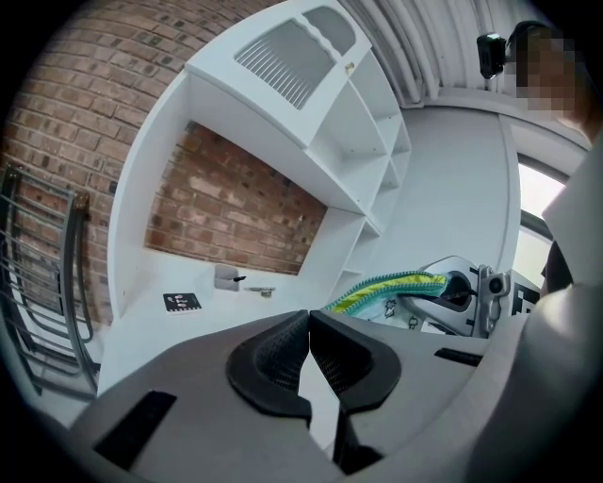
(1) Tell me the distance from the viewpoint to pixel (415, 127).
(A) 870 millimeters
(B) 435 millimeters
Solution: A
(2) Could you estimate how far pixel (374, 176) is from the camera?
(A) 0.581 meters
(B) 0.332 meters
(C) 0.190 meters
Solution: A
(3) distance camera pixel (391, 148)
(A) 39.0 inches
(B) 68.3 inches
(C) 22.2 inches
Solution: C
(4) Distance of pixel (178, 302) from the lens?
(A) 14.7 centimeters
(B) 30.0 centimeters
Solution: B
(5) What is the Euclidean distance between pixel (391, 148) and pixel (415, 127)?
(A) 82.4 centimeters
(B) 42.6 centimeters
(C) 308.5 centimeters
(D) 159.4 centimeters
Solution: A
